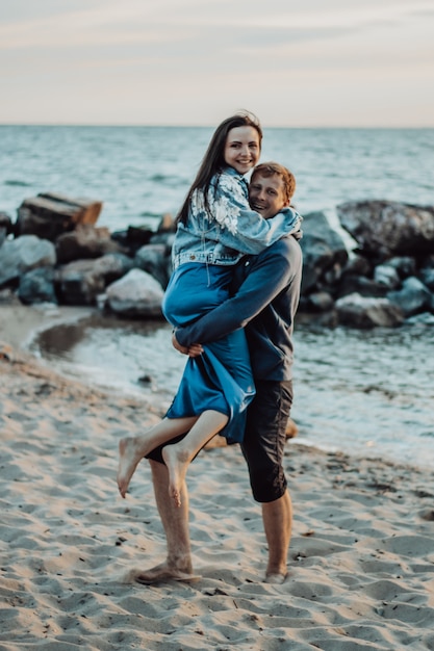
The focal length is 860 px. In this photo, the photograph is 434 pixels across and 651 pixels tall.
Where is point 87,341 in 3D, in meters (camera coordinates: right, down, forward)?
(-1.78, 0.22, 11.90)

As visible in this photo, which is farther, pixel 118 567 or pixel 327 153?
pixel 327 153

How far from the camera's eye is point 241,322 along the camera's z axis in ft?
12.8

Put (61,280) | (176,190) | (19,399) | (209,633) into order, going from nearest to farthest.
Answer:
(209,633), (19,399), (61,280), (176,190)

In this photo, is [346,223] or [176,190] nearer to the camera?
[346,223]

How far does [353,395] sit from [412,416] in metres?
0.90

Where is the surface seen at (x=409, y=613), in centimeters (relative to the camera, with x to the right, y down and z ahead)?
(93, 139, 417)

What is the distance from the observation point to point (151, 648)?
364 centimetres

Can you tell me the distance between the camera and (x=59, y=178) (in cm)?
4391

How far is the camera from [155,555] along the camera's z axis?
490cm

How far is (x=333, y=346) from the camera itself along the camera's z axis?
12008mm

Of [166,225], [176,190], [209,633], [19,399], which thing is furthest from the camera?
[176,190]

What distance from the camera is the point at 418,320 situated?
13.9 meters

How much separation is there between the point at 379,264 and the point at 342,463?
10.3 m

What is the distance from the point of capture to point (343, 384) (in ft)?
33.0

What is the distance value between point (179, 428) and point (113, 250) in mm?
12740

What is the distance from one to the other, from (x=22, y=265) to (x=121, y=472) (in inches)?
454

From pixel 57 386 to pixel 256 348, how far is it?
5.07 metres

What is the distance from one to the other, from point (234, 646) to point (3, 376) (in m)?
5.78

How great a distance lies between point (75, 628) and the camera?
381 centimetres

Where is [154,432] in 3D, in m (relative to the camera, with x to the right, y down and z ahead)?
(-0.30, 0.51, 4.11)

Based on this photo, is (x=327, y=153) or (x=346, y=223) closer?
(x=346, y=223)

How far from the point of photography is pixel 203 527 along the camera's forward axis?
214 inches
